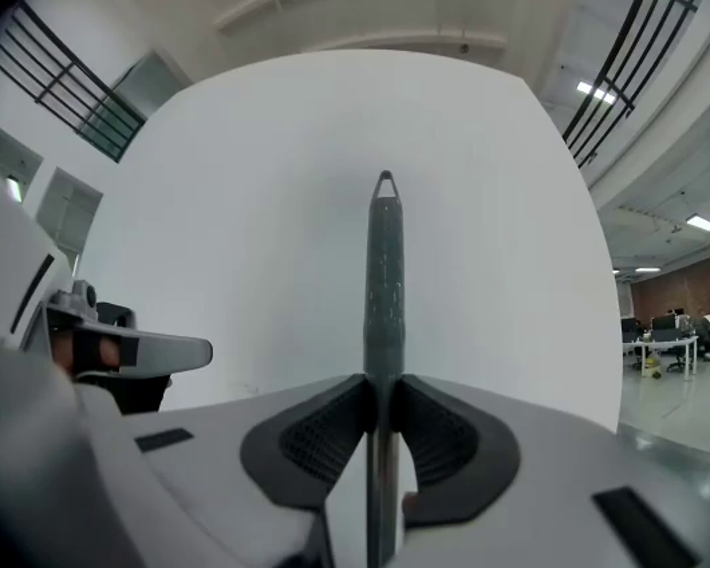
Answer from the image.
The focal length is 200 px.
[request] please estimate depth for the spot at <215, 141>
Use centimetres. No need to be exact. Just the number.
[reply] 61
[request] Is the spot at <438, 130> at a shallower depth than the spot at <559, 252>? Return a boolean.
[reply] False
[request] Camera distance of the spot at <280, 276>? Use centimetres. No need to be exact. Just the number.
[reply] 39
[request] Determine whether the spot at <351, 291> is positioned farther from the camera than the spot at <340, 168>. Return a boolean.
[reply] False
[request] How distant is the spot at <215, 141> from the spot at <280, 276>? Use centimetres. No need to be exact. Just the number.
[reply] 70
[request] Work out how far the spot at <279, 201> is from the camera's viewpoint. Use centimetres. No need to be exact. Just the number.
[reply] 43
